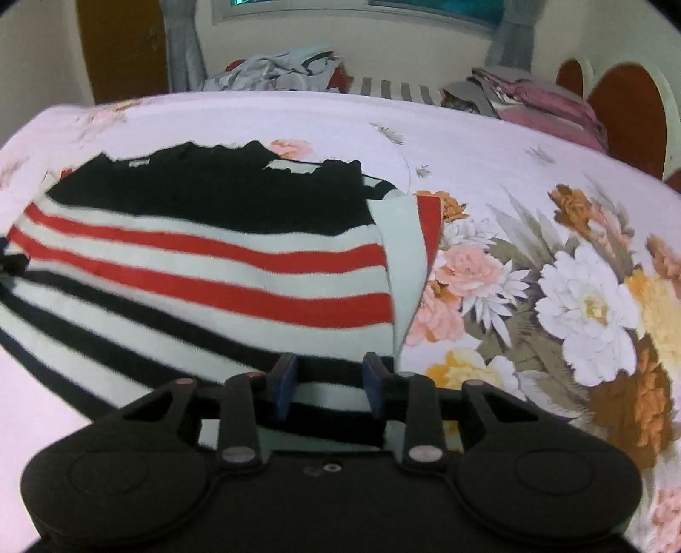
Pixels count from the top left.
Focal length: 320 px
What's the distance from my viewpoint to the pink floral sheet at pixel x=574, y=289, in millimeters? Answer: 212 mm
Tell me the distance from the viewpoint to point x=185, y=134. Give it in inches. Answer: 14.0 in
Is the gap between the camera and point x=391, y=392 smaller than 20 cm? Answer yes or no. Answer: Yes
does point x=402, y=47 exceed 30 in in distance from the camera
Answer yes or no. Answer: Yes
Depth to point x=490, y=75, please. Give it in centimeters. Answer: 86.1 cm
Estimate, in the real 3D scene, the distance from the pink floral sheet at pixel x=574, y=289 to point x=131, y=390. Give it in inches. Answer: 13.1 in
